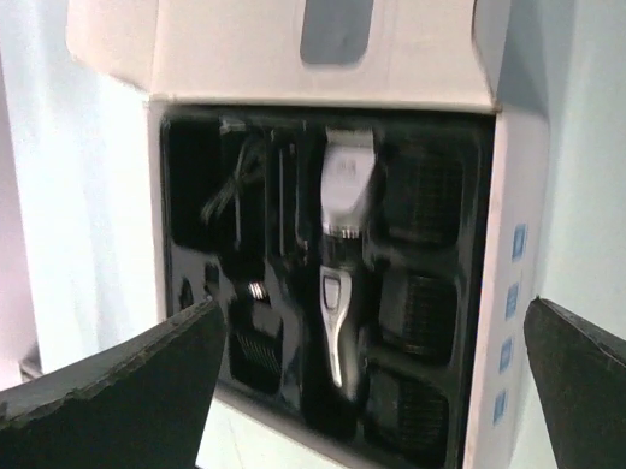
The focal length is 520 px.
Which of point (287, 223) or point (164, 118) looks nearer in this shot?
point (287, 223)

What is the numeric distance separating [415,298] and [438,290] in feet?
0.051

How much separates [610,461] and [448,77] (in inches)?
6.88

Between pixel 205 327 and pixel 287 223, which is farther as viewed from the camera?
pixel 287 223

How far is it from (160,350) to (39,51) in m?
0.643

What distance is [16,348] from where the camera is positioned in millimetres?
809

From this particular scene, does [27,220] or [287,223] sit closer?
[287,223]

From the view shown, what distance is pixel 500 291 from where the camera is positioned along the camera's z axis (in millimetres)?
232

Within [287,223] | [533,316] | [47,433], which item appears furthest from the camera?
[287,223]

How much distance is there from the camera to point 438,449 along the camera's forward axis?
10.50 inches

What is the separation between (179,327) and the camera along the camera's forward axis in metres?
0.119

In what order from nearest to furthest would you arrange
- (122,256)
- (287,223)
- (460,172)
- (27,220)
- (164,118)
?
(460,172) < (287,223) < (164,118) < (122,256) < (27,220)

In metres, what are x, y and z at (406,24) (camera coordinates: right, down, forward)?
(0.043, -0.097, 0.237)

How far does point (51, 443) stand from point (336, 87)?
22.9 cm

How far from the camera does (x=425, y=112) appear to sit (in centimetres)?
24.7

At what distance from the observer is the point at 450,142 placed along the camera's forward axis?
0.236m

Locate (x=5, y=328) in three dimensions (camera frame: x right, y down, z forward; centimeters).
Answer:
(-43.9, 13.7, 79.5)

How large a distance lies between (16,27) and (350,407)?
2.063 feet

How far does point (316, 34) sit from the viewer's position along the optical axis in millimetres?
277

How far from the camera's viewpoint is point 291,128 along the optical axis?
1.001 ft

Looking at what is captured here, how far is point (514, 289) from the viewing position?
0.809 ft

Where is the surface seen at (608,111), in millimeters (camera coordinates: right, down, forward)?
(140, -59, 231)

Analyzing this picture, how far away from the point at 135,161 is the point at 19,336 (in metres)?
0.440
